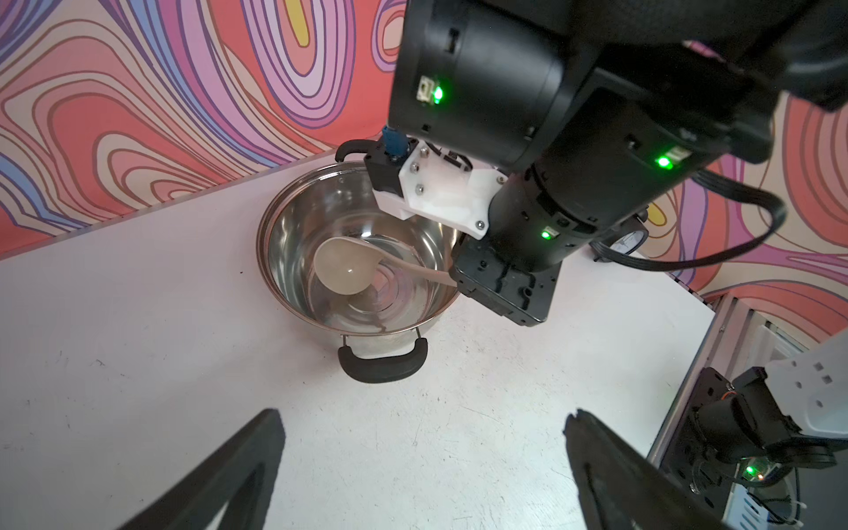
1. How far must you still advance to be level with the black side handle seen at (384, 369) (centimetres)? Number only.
13.8
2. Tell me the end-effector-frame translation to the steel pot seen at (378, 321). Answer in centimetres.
left by 6.8, down by 17.8, forward by 28.1
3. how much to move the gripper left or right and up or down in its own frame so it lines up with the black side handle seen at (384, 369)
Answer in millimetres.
left by 38, down by 118
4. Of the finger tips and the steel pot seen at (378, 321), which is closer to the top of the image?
the steel pot seen at (378, 321)
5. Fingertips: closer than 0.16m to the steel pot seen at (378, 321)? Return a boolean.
false
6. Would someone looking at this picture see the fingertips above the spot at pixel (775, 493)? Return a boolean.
true
